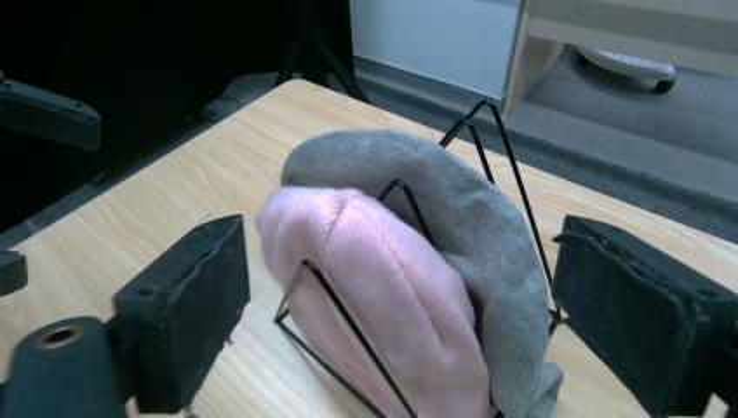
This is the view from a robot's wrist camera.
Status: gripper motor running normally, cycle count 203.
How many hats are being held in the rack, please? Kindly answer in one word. Two
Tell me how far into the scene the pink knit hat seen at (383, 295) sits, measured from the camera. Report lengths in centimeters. About 16.6 cm
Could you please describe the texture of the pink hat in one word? Knitted
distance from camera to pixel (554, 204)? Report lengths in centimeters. About 40.4 cm
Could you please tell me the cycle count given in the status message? The cycle count is 203.
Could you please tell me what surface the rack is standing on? A light wooden table
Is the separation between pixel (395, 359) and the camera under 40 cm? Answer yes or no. Yes
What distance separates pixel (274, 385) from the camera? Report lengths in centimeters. About 30.2 cm
